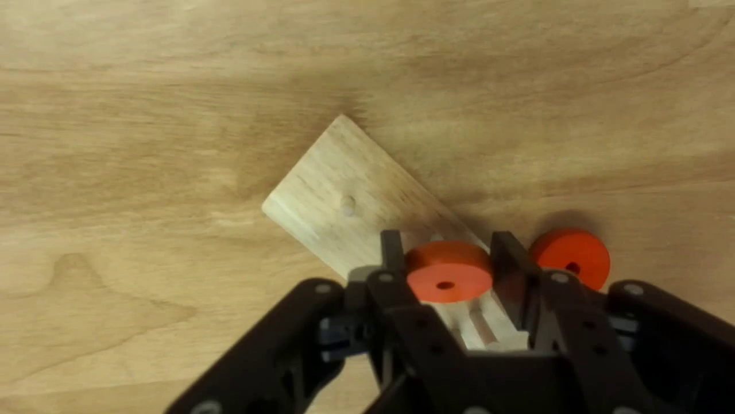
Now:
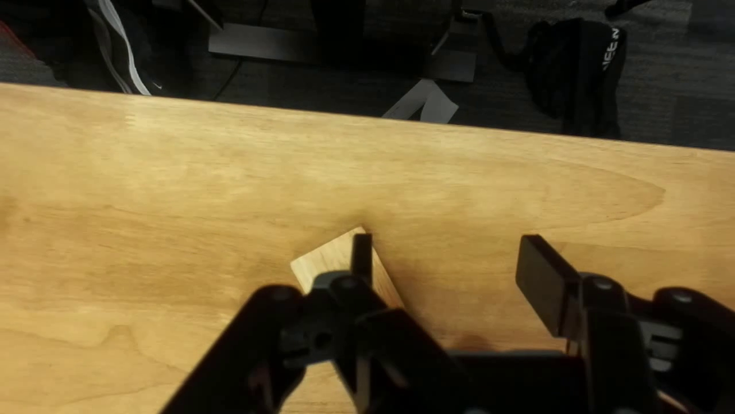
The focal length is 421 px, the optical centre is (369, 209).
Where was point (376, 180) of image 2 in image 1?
out of view
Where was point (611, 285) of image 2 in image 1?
on the gripper
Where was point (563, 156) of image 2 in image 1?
out of view
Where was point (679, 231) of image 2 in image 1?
out of view
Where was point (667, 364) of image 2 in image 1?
on the gripper
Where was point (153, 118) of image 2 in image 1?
out of view
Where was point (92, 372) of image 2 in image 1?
[49, 328]
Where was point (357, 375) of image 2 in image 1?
on the gripper
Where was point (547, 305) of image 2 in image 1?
on the gripper
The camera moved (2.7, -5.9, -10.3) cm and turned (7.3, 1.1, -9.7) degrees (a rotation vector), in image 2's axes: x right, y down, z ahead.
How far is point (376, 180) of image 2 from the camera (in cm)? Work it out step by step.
Same point in image 1: out of view, so can't triangulate
Depth by eye: about 28.1 cm
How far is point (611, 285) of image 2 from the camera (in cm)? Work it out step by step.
Same point in image 1: it moves with the camera, so can't triangulate
Depth by eye: about 12.2 cm
